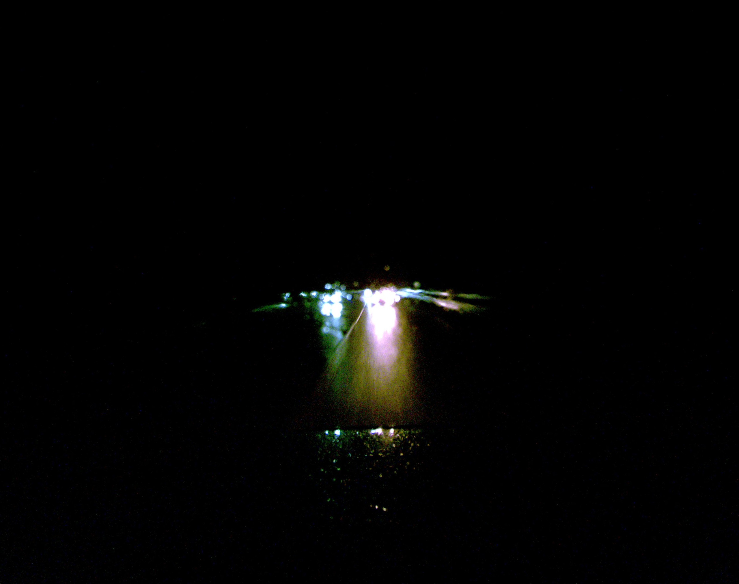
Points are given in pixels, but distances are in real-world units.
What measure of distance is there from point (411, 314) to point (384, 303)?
1083 cm

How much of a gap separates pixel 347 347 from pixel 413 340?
2196 mm

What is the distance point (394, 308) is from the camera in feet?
71.5

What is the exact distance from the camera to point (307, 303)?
39543 mm

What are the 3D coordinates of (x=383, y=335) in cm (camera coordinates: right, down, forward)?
(53, 161, 966)

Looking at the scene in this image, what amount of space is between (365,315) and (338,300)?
2139 cm

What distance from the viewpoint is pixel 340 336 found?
9776 millimetres

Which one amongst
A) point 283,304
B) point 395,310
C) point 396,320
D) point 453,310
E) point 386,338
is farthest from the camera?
point 283,304

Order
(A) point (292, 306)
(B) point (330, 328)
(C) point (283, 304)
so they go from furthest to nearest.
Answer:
1. (A) point (292, 306)
2. (C) point (283, 304)
3. (B) point (330, 328)

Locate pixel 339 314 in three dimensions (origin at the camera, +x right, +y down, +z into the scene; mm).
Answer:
(-2192, 1594, 18972)

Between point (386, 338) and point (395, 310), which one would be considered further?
point (395, 310)

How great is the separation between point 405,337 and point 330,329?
3885mm

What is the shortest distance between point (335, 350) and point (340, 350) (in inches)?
6.7

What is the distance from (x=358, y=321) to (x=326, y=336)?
14.3ft

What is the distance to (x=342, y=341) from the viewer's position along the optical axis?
28.6ft

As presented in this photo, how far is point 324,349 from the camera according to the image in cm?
779

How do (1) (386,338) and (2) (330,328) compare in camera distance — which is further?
(2) (330,328)

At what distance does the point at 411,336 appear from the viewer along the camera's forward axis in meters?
9.48

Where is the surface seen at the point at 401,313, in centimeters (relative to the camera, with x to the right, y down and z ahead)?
(218, 143, 1762)

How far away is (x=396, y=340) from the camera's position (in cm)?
877

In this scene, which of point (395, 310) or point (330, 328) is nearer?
point (330, 328)

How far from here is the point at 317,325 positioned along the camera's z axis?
13474 mm

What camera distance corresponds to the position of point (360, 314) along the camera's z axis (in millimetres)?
17380
